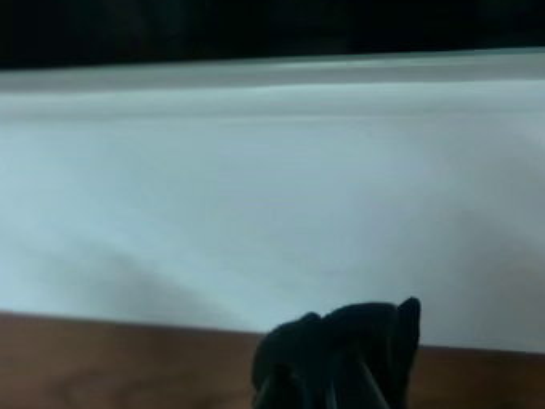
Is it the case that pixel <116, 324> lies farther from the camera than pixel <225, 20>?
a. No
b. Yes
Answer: b. Yes
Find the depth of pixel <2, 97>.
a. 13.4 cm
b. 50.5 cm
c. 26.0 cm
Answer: b. 50.5 cm
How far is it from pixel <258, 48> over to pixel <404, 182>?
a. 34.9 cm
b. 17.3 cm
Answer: b. 17.3 cm
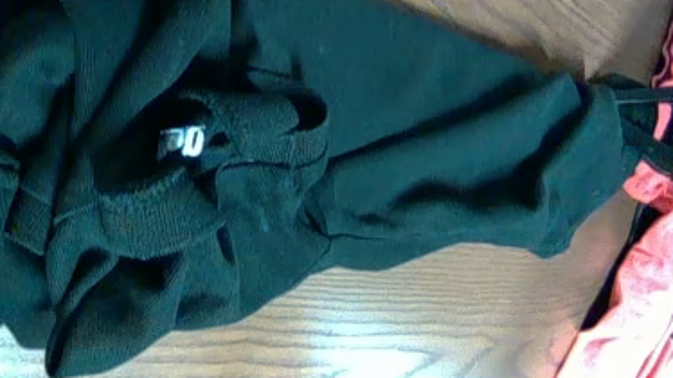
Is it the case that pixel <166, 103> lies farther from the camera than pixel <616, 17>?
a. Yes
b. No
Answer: b. No
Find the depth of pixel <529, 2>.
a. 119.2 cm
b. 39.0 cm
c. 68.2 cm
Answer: b. 39.0 cm
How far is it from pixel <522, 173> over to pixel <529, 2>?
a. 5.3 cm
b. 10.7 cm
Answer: b. 10.7 cm
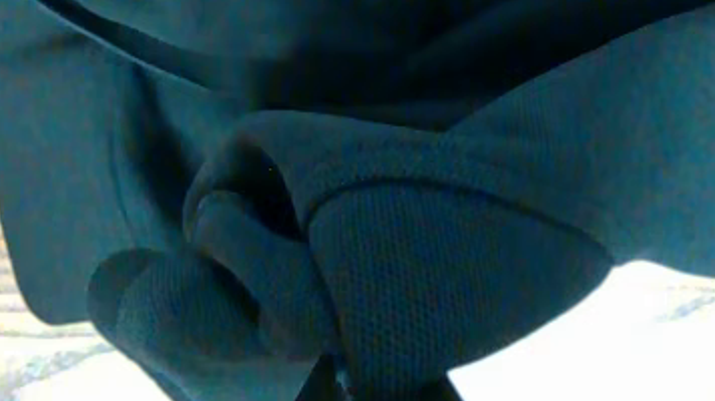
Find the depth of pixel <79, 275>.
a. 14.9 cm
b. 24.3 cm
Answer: b. 24.3 cm
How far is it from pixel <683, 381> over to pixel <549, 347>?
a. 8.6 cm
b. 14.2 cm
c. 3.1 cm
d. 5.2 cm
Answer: d. 5.2 cm
